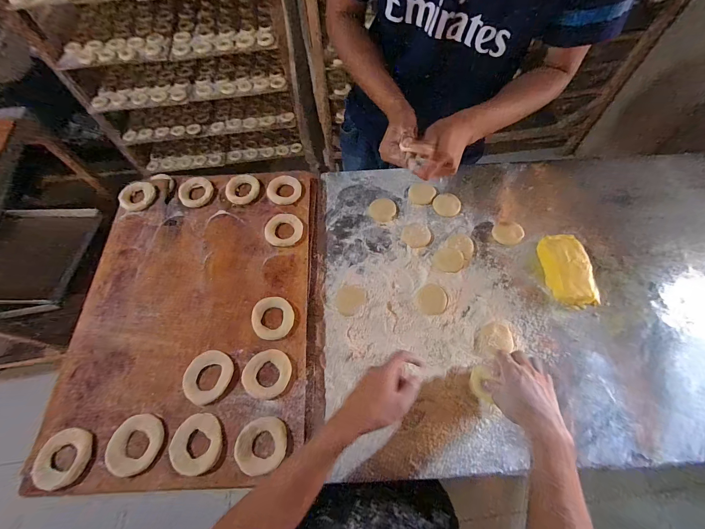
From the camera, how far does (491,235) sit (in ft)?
2.251

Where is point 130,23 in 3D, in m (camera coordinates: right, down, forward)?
(-0.960, -1.045, 1.384)

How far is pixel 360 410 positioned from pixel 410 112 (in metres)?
0.497

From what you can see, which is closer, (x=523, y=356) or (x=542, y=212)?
(x=523, y=356)

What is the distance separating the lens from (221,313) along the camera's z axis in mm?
605

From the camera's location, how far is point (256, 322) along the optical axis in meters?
0.587

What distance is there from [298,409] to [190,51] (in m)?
1.435

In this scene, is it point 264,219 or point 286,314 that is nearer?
point 286,314

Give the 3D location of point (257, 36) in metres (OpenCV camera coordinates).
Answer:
(-0.380, -0.911, 1.262)

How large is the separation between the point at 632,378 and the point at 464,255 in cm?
34.8

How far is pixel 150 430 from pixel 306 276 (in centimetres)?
35.3

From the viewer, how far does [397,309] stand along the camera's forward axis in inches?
24.26

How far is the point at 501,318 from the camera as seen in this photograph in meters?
0.600

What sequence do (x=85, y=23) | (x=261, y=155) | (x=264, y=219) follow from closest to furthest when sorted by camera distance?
(x=264, y=219), (x=85, y=23), (x=261, y=155)

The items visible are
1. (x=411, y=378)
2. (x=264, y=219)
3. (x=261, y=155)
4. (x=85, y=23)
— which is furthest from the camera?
(x=261, y=155)

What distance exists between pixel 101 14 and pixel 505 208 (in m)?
1.675

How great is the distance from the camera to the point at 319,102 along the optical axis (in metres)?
1.497

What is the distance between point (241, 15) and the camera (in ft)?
4.391

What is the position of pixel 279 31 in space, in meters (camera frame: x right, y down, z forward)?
(-0.290, -0.926, 1.253)

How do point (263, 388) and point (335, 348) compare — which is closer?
point (263, 388)

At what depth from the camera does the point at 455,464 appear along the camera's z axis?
49.5cm

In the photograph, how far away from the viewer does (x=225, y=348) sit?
22.50 inches

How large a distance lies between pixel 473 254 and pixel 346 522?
0.511 m
